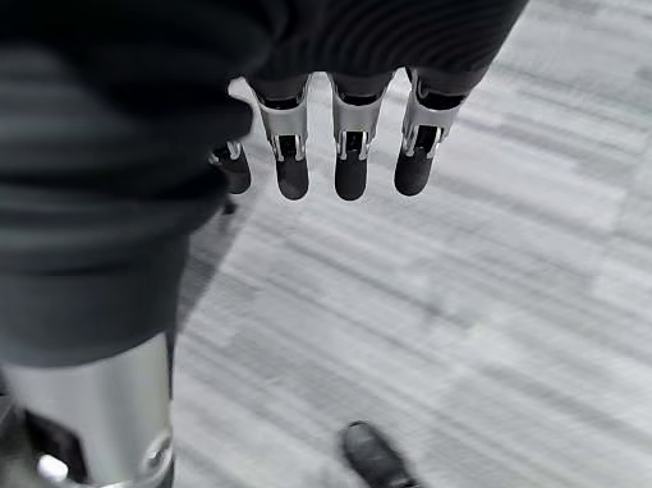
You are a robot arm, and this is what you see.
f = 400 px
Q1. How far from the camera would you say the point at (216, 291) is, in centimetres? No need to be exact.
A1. It's about 67 cm away.

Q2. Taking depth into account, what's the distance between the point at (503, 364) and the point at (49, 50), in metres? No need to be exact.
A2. Around 0.65 m, point to point.

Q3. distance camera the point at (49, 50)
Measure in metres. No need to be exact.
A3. It's roughly 0.04 m from the lens.

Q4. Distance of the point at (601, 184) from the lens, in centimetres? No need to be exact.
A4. Depth: 67 cm.

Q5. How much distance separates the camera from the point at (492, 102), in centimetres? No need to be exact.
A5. I'd say 74 cm.

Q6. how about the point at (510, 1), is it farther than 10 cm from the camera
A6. No

